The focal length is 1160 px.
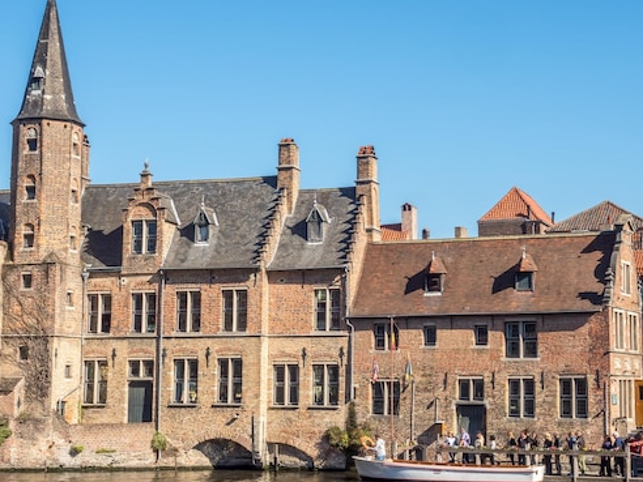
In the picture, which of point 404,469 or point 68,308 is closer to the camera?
point 404,469

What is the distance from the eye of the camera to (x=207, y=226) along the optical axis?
57.4 metres

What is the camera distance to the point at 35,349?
54850 millimetres

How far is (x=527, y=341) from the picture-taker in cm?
5143

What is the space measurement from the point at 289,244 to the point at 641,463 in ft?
62.9

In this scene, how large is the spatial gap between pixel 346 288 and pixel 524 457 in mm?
11447

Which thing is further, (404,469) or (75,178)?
(75,178)

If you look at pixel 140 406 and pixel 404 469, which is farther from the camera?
pixel 140 406

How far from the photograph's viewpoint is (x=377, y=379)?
53.0 meters

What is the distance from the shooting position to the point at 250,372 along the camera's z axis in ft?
179

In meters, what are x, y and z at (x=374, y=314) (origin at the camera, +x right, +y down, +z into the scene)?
(2.45, 3.39, 53.45)

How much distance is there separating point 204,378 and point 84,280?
26.3 feet

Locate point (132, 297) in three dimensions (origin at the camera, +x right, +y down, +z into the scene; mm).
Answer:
(-9278, 2763, 57017)

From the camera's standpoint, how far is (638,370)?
5358cm

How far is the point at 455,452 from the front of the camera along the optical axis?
4874 centimetres

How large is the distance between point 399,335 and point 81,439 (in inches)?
609

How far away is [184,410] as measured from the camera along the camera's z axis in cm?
5510

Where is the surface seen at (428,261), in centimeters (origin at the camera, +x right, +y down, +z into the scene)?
(509, 100, 5512)

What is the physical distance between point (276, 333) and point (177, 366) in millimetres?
5216

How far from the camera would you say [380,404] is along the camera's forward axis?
5318cm

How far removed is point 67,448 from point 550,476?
2203 cm
